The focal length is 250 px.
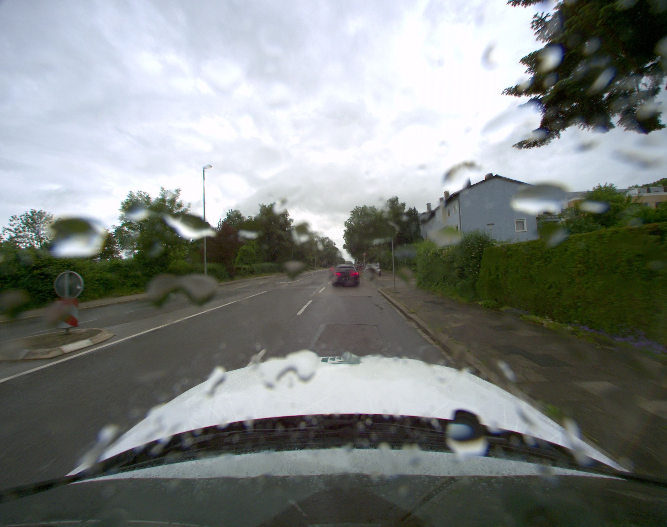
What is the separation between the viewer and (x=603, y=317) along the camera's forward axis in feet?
13.5

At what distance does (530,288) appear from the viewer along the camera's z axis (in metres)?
5.65

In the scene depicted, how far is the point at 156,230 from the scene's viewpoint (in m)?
17.7

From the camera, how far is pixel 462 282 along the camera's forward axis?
8.83 metres

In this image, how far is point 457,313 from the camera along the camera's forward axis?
21.5ft

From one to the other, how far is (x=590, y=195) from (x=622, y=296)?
1163 inches

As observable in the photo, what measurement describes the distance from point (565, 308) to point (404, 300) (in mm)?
4719

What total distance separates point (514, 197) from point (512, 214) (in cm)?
193

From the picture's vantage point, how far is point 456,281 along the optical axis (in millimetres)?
9384

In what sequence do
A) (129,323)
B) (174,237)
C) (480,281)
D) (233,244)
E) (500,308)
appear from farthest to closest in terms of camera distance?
(233,244), (174,237), (480,281), (500,308), (129,323)

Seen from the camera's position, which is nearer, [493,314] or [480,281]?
[493,314]

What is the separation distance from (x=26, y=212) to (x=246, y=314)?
53.3 m

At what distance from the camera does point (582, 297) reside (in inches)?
175

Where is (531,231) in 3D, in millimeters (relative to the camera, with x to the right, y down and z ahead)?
(21823, -3438, 28148)

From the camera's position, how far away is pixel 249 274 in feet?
114

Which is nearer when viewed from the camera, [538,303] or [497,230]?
[538,303]

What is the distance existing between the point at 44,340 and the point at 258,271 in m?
34.4

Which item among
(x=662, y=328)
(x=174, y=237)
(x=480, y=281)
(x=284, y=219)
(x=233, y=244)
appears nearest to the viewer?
(x=662, y=328)

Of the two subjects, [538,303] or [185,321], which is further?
[185,321]

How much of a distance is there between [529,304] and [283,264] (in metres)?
49.0

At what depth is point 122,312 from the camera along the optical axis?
5838 millimetres

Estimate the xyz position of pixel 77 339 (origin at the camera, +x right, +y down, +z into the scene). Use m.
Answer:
(-5.41, 1.58, 5.17)

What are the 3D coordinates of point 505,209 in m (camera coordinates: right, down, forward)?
(19.10, -5.97, 28.54)
